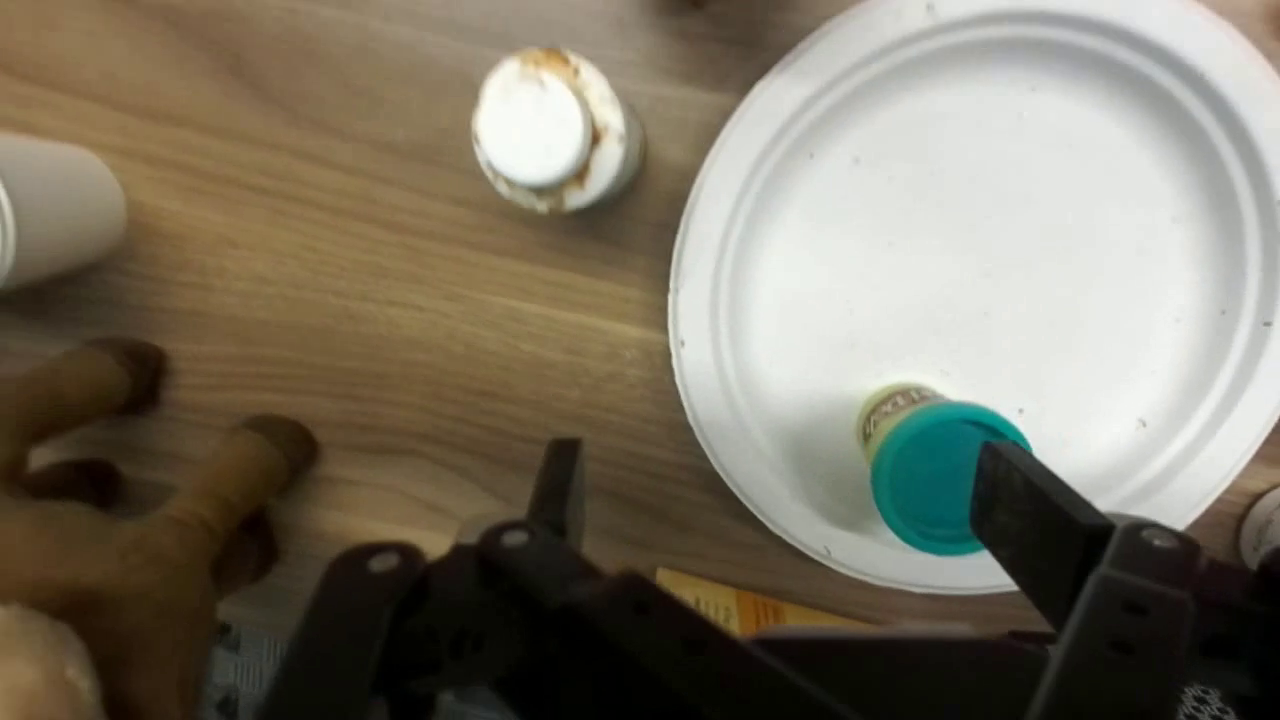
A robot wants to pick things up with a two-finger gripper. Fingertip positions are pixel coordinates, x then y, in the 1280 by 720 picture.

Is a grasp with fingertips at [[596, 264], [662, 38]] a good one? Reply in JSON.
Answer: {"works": false, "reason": "slips"}

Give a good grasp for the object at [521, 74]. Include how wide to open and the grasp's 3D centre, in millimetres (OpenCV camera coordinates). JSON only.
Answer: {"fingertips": [[538, 246], [595, 17]], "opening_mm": 63, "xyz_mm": [-22, -64, 205]}

